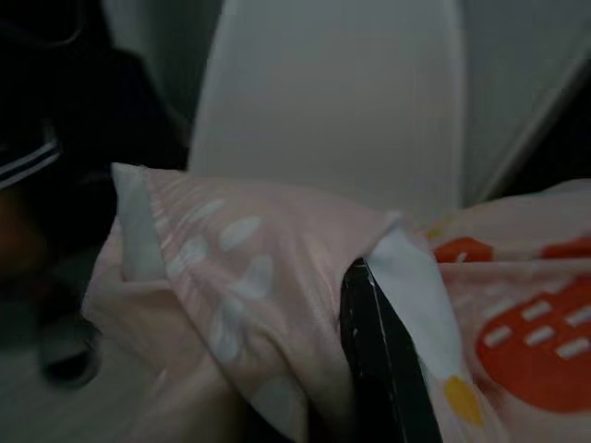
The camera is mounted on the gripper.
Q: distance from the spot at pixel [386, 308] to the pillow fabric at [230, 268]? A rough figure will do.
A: 2 inches.
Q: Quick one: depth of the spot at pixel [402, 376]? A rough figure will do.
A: 3 inches.
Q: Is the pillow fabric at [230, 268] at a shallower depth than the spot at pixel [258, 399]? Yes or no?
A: No.
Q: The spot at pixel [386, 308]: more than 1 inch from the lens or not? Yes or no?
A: Yes.
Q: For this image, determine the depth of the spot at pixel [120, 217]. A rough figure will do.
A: 7 inches.
